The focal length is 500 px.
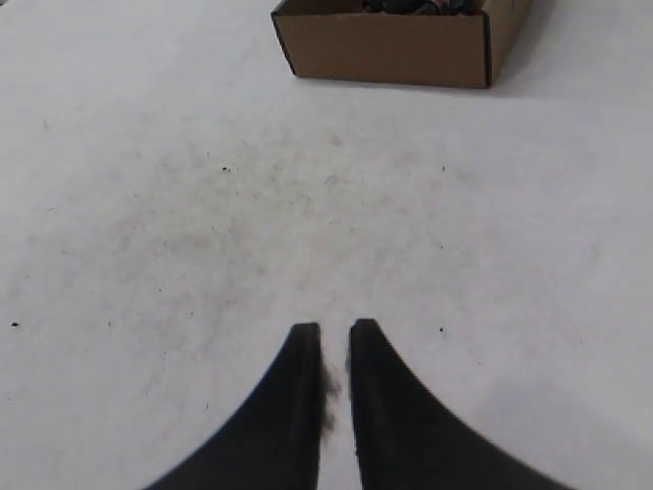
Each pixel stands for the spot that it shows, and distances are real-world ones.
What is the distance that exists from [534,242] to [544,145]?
68 millimetres

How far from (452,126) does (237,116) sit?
166 mm

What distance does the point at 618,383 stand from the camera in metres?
0.19

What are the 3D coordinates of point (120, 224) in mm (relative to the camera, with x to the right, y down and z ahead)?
(-139, 0, 333)

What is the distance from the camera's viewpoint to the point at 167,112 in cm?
41.6

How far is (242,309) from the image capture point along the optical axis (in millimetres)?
257

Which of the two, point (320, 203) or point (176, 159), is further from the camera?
point (176, 159)

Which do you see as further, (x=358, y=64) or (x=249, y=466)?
(x=358, y=64)

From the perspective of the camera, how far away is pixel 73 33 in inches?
23.42

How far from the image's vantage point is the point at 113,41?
0.55m

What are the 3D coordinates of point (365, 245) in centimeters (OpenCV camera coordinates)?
(1.8, 1.2, 26.2)

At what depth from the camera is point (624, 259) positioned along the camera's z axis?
0.712 ft

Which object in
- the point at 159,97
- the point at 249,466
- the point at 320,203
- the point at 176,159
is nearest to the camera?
the point at 249,466

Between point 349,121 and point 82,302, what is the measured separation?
200mm

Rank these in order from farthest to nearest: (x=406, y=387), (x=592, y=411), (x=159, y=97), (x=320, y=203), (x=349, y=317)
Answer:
1. (x=159, y=97)
2. (x=320, y=203)
3. (x=349, y=317)
4. (x=592, y=411)
5. (x=406, y=387)

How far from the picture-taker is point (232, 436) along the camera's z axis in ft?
0.25

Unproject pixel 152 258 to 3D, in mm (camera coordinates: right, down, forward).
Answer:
(-107, 21, 302)

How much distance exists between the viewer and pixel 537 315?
0.694ft

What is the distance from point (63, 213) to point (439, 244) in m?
0.27

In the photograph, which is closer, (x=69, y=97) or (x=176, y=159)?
(x=176, y=159)

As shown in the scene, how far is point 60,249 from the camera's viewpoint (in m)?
0.33
